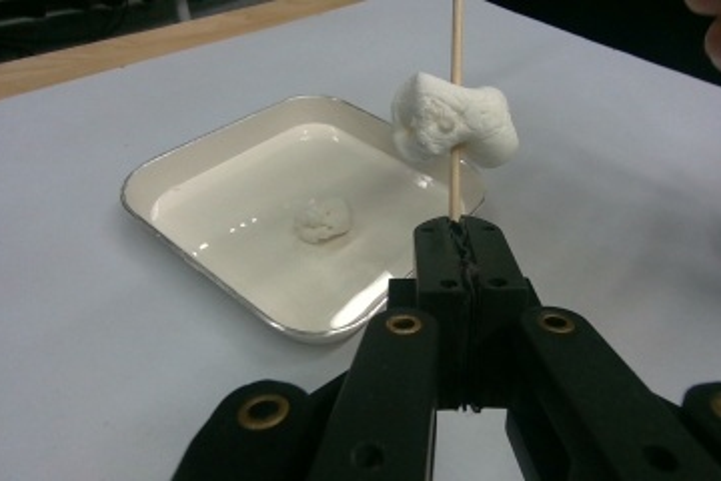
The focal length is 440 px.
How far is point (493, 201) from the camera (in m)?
0.270
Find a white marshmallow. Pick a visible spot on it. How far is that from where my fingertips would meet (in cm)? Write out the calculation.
Where the fingertips would meet: at (451, 248), depth ~ 11.2 cm
White marshmallow: at (455, 119), depth ~ 17.0 cm
Ahead = object depth - fingertip depth = 17.0 - 11.2 = 5.8 cm
Right of the fingertips ~ 0.7 cm
Down from the fingertips ~ -5.0 cm
Distance = sqrt(ahead**2 + right**2 + down**2) = sqrt(5.8**2 + 0.7**2 + (-5.0)**2) = 7.7 cm
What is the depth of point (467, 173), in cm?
26.2
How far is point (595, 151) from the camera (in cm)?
32.7
